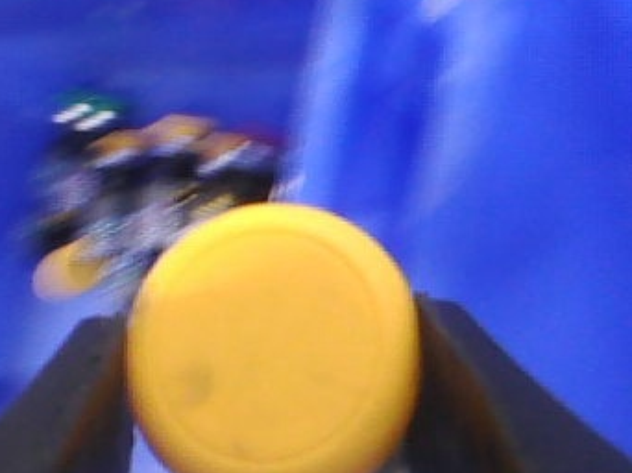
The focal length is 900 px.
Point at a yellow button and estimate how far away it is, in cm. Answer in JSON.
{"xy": [272, 333], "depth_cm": 9.5}
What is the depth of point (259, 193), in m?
0.440
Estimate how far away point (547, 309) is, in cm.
21.7
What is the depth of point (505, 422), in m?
0.084
